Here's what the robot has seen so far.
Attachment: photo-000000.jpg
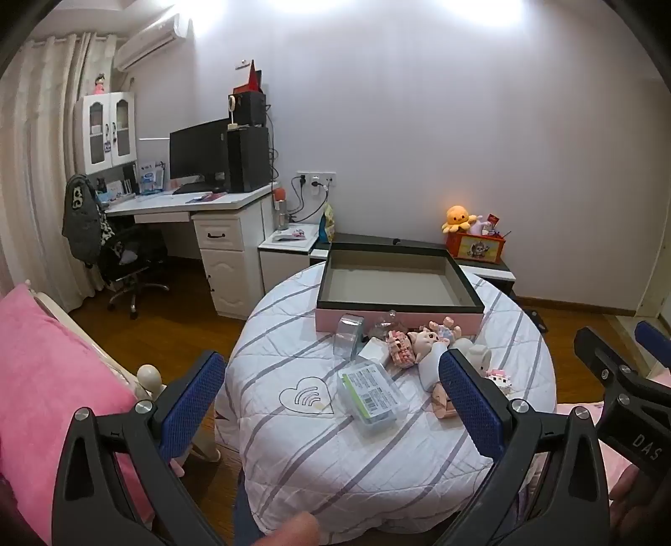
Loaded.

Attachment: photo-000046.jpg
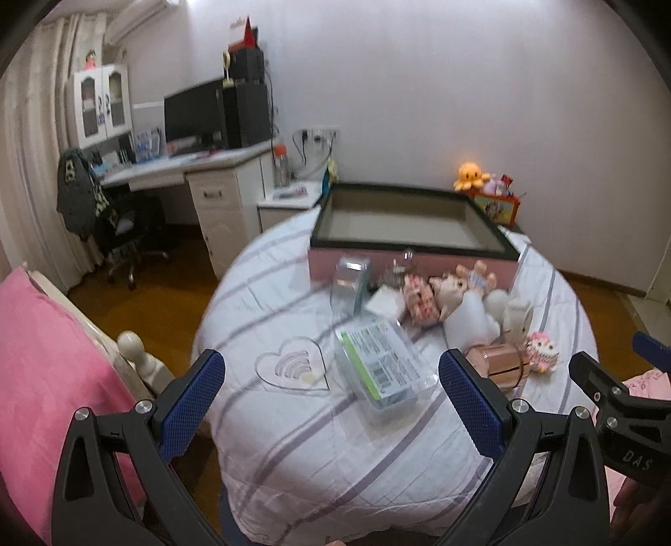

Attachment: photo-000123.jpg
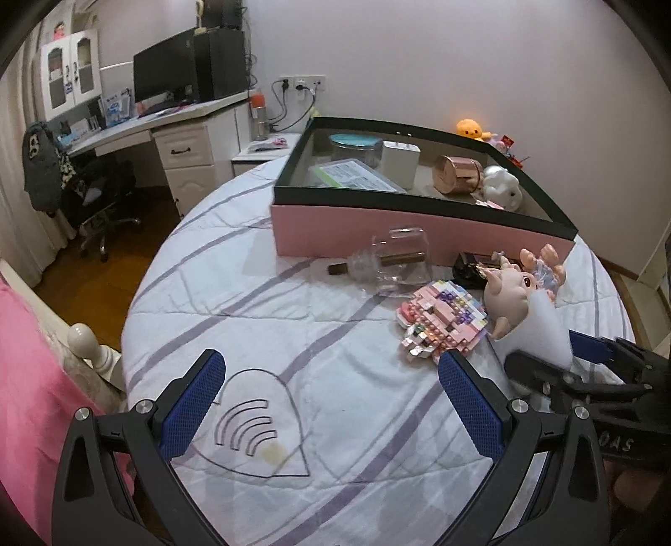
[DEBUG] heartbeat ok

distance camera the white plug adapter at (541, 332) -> Approximately 107 millimeters.
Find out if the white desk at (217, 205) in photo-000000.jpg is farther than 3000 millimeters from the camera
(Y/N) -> N.
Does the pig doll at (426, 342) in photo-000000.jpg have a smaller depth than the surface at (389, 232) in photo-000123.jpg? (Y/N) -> N.
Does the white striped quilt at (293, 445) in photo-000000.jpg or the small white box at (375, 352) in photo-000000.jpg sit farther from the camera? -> The small white box.
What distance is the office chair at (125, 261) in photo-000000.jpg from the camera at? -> Approximately 1339 millimeters.
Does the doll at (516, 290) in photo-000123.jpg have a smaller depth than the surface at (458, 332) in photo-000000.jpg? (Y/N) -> Y.
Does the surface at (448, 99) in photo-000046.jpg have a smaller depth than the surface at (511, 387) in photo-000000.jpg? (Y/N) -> N.
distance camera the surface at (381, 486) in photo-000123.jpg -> Approximately 91 millimeters.
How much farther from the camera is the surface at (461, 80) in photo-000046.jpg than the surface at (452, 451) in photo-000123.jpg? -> 863 millimeters.
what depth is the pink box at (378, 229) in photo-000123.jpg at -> Approximately 180 millimeters.
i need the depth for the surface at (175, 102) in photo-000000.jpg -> Approximately 1410 millimeters.
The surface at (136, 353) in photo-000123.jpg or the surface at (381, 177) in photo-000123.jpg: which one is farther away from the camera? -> The surface at (381, 177) in photo-000123.jpg.
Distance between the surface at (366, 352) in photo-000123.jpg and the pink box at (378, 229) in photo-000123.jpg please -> Approximately 86 millimeters.
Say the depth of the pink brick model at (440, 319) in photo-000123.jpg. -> Approximately 137 millimeters.
